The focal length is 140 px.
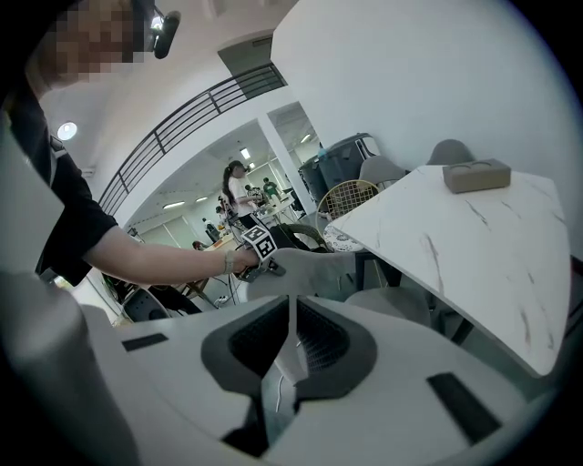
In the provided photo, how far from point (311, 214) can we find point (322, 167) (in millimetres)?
1572

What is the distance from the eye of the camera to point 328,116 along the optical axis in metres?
1.85

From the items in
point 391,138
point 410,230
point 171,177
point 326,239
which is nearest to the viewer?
point 410,230

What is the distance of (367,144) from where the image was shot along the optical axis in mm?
1245

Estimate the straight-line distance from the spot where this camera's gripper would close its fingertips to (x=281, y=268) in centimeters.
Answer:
37.3

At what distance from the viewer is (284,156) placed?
2646mm

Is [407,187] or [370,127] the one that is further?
[370,127]

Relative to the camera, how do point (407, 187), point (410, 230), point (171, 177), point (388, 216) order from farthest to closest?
1. point (171, 177)
2. point (407, 187)
3. point (388, 216)
4. point (410, 230)

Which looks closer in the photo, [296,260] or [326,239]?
[296,260]

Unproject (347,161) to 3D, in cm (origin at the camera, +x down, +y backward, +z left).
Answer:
(-70.1, -127.5, -57.0)

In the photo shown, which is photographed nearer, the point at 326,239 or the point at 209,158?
the point at 326,239

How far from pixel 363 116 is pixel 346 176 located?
85.1 cm

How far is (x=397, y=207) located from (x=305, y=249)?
776mm

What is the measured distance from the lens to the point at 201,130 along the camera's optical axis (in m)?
2.18

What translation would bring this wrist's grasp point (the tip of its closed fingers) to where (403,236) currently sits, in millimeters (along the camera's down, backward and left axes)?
(-35, -199, -300)

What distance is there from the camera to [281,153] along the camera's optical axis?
261.7 cm

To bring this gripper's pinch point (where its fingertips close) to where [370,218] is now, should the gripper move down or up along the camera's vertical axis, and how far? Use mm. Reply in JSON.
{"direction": "up", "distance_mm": 91}

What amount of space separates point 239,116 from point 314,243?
2950mm

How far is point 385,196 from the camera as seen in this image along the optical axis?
1.746 ft

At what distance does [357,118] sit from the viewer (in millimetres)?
1376

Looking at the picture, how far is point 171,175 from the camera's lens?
2344 mm

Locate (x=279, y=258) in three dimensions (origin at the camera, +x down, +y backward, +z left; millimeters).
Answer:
(107, -490, 47)

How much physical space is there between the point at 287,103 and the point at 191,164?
260.1cm

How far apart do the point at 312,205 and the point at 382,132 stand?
6.671 feet

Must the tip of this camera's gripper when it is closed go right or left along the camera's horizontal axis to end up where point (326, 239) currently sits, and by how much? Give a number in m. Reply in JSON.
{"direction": "right", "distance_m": 0.254}

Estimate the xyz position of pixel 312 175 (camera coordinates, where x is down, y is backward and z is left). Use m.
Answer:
(-0.890, -2.147, -0.340)

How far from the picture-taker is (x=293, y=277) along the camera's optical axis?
0.50 meters
